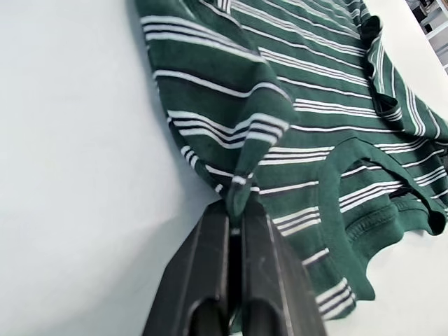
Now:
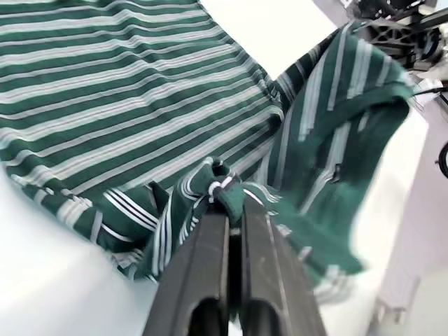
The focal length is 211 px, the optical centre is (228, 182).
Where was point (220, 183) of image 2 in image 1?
moved
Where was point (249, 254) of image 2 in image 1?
on the gripper
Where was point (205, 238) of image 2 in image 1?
on the gripper
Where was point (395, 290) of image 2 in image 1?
out of view
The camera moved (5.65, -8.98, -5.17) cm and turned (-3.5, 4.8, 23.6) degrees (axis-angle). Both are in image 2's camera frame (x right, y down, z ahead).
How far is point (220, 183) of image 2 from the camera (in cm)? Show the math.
Same point in image 1: it moved, so can't triangulate
Depth ≈ 8.5 cm
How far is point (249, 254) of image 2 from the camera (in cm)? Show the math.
Same point in image 1: it moves with the camera, so can't triangulate
Depth ≈ 6.0 cm
